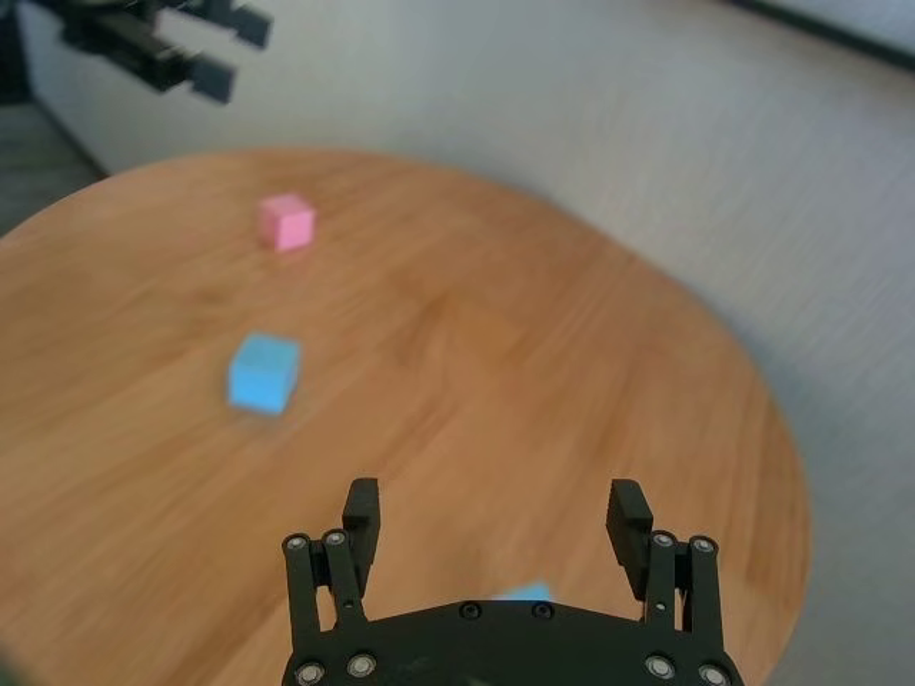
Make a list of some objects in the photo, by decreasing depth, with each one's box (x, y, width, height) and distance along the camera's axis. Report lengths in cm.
pink cube: [260, 194, 55, 58], 43.9 cm
blue cube: [227, 333, 73, 81], 30.8 cm

